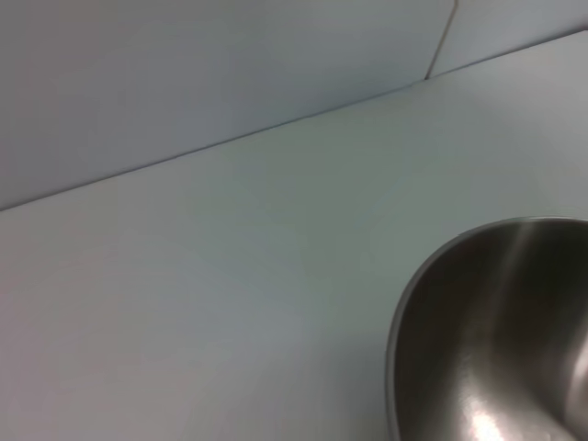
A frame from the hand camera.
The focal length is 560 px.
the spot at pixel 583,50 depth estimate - 622 mm.
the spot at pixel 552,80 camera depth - 558 mm.
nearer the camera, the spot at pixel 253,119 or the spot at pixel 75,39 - The spot at pixel 75,39.
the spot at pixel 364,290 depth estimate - 332 mm.
